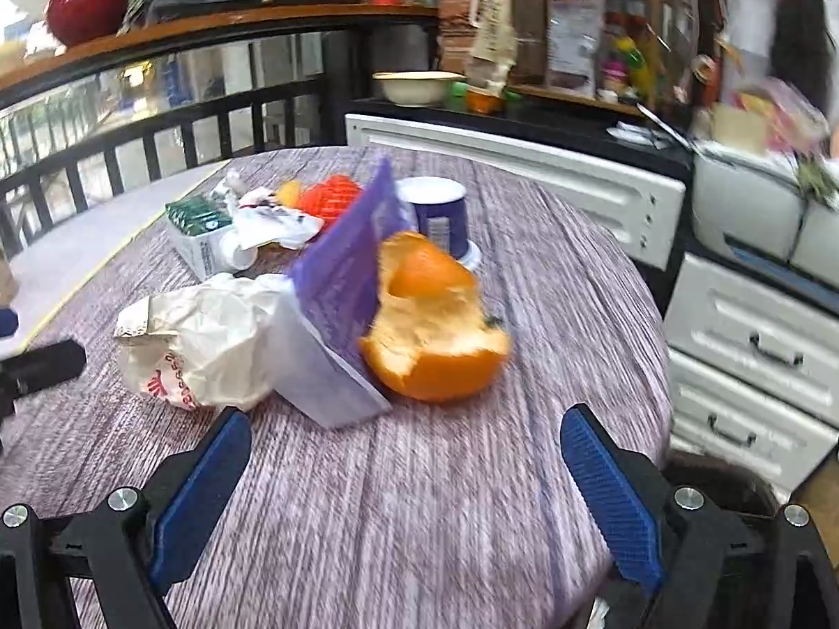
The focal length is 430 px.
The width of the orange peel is 73 millimeters.
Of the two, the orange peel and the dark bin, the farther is the dark bin.
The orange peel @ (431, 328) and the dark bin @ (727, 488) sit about 394 millimeters from each other.
